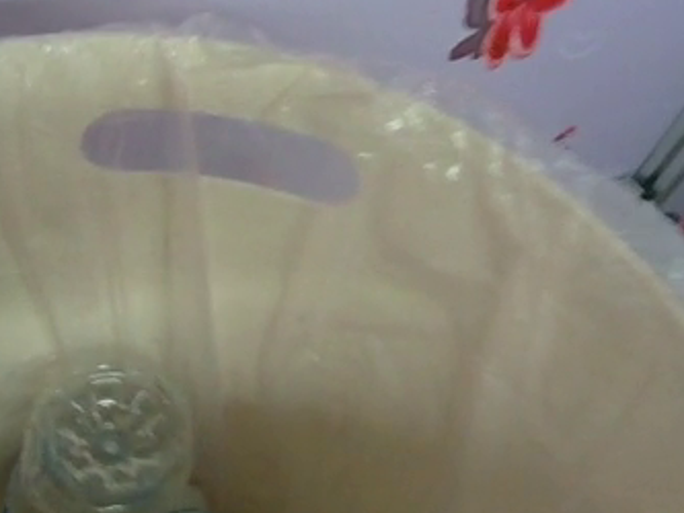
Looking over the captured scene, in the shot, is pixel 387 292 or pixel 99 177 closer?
pixel 99 177

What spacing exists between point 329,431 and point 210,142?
14.5 cm

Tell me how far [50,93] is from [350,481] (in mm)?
209

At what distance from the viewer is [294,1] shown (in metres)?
0.380

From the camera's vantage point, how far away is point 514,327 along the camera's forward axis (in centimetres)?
25.3

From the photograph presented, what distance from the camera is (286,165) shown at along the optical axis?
260 mm

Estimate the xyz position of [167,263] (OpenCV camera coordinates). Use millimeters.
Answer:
(-64, 2, 294)

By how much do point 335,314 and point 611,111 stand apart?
1.379ft

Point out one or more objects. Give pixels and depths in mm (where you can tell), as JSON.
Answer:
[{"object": "clear blue-labelled bottle", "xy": [91, 470]}, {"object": "bin wall", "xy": [533, 339], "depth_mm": 249}]

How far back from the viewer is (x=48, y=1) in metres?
0.315

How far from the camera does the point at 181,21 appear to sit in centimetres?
35.6

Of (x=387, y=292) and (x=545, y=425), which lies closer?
(x=545, y=425)

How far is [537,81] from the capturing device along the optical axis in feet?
1.785

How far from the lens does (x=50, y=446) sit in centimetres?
29.6

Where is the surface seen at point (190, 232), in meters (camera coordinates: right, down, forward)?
(-0.054, -0.009, 0.284)

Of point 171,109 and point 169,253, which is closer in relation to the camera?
point 171,109

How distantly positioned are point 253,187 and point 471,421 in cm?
10.8

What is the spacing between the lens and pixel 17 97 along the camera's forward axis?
218 millimetres
